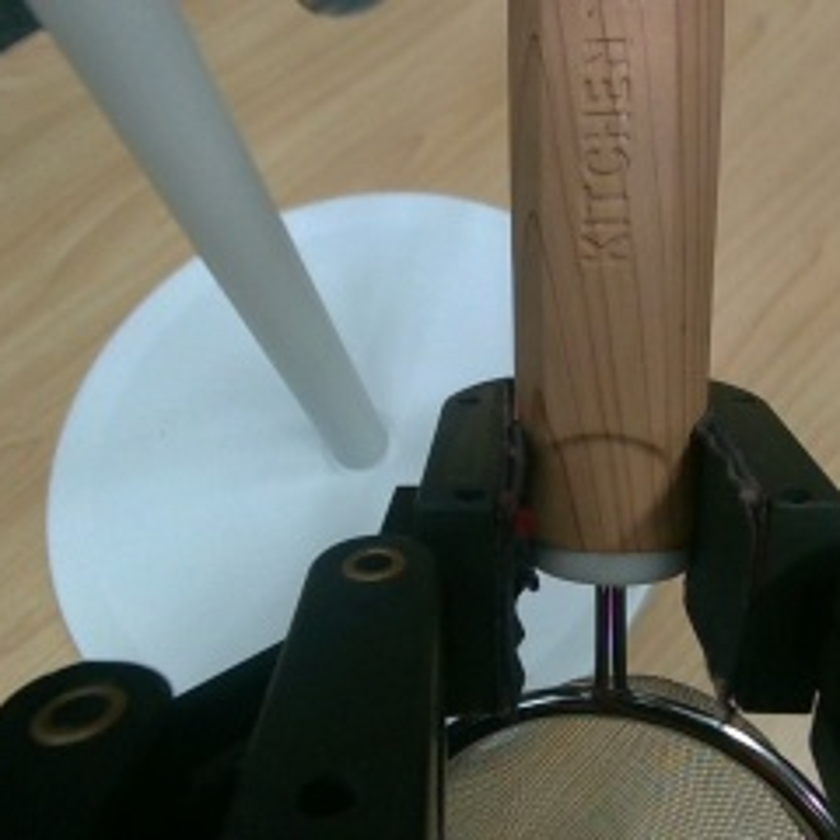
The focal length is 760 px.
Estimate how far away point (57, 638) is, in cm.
24.2
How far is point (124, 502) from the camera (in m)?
0.250
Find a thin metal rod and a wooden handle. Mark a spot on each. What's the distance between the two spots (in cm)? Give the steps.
Thin metal rod: pixel (617, 610), depth ≈ 9.9 cm
Wooden handle: pixel (614, 75), depth ≈ 8.2 cm
Difference in the image plane ≈ 6.2 cm
Depth difference = 9.9 − 8.2 = 1.7 cm
Distance = √(difference in the image plane² + depth difference²) = √(6.2² + 1.7²) = 6.4 cm
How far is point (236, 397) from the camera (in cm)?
26.4
